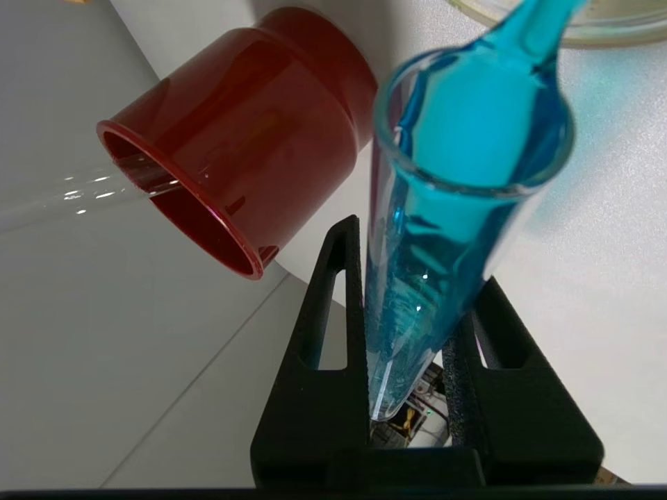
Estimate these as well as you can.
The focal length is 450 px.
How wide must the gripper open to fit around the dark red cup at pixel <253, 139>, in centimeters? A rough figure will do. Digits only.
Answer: 7
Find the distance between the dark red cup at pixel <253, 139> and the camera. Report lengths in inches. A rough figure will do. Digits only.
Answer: 6
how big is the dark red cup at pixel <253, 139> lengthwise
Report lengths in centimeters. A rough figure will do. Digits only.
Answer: 12
